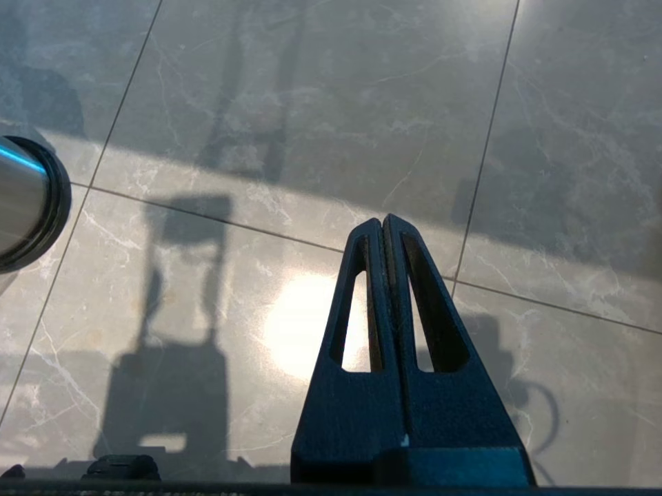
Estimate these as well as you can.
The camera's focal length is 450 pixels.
Query: Nearer to camera: the spot at pixel (269,26), or the spot at pixel (481,266)? Answer in JSON.
Result: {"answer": "spot at pixel (481,266)"}
Query: depth of the spot at pixel (368,207)
I need it in meters. Answer in JSON.
Result: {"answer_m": 0.668}
Query: How far does the camera sit from the spot at pixel (503,86)? I need it in meters. Answer in JSON.
Result: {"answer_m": 0.685}
Query: please estimate depth for the spot at pixel (295,282)
I need it in meters. Answer in JSON.
Result: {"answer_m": 0.657}
Query: What's the range from the camera to the spot at pixel (76,81)? I need it in meters. Answer in JSON.
Result: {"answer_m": 0.752}
